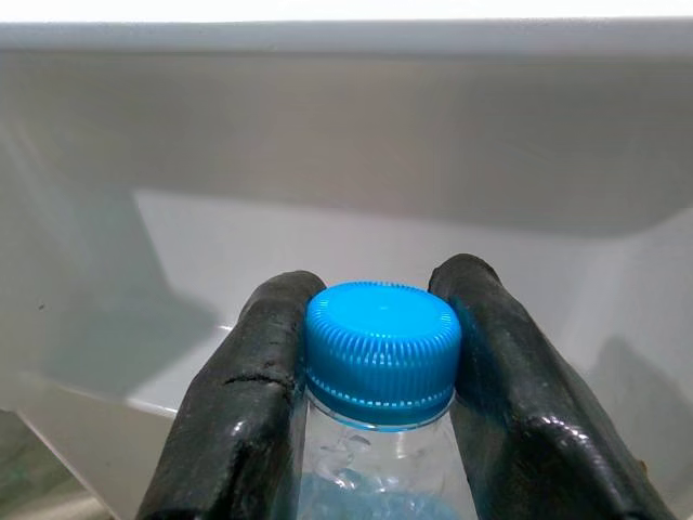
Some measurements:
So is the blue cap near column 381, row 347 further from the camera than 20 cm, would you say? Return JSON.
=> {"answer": false}
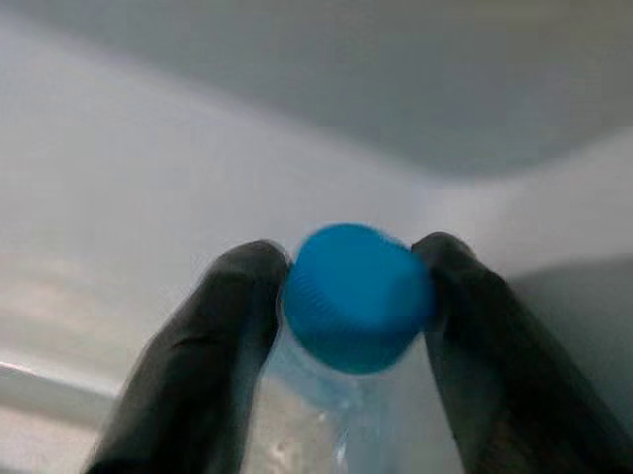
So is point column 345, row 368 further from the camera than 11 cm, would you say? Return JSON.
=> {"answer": false}
